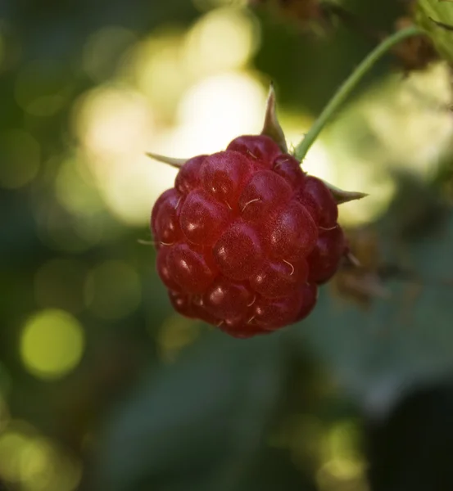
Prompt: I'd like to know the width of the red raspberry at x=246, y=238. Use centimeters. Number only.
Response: 1.6

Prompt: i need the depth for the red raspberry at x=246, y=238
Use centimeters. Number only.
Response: 9.0

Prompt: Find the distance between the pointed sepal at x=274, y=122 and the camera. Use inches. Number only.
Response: 3.8

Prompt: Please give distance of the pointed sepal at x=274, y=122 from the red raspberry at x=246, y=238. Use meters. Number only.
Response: 0.012

